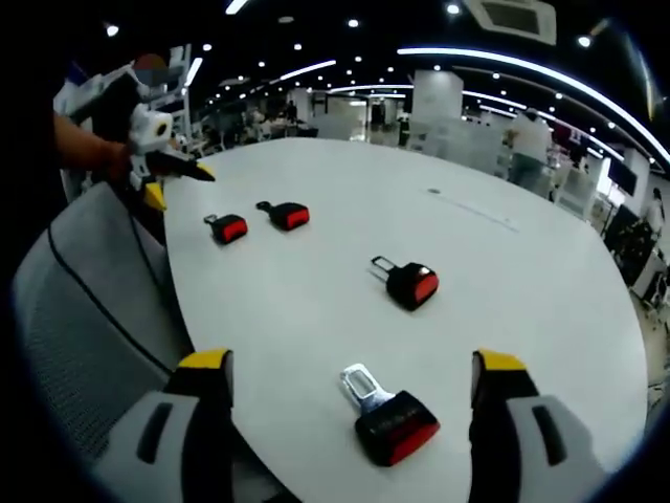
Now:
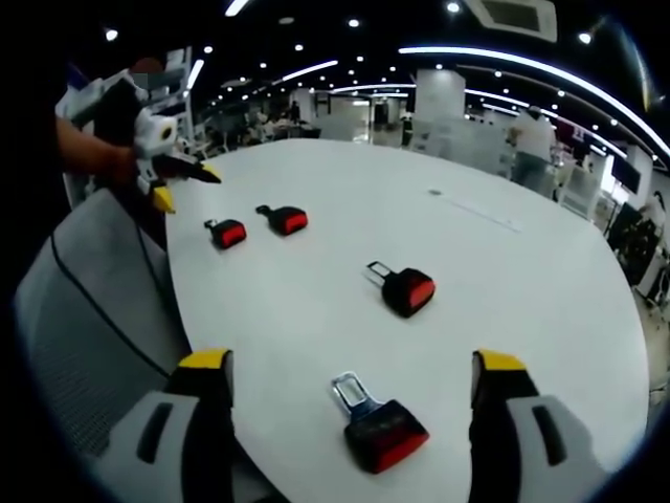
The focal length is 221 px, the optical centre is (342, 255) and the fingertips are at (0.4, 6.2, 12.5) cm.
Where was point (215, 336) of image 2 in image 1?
[216, 332]
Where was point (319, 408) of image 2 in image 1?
[327, 402]
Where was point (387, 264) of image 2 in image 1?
[391, 259]
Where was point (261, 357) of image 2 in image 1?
[263, 353]
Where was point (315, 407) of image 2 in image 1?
[322, 402]
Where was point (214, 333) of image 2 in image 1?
[215, 329]
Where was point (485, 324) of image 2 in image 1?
[487, 318]
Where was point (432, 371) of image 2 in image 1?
[439, 363]
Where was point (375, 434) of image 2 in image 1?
[388, 426]
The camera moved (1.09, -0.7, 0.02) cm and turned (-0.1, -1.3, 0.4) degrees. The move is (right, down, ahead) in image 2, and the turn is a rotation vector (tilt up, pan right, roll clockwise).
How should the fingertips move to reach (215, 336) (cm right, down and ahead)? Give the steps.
Same point in image 1: (216, 332)
Lens distortion: too large to triangulate
Depth ~ 20.4 cm
Right of the camera ~ -14.1 cm
Down from the camera ~ 9.0 cm
From the fingertips = (right, down, depth) - fingertips = (-14.1, 9.0, 20.4) - (0.4, 6.2, 12.5) = (-14.5, 2.8, 7.9) cm
Between the fingers? no
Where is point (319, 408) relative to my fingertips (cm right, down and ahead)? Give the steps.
Same point in image 1: (327, 402)
Lens distortion: too large to triangulate
Depth ~ 15.2 cm
Right of the camera ~ -1.9 cm
Down from the camera ~ 12.8 cm
From the fingertips = (right, down, depth) - fingertips = (-1.9, 12.8, 15.2) - (0.4, 6.2, 12.5) = (-2.3, 6.6, 2.7) cm
Between the fingers? no
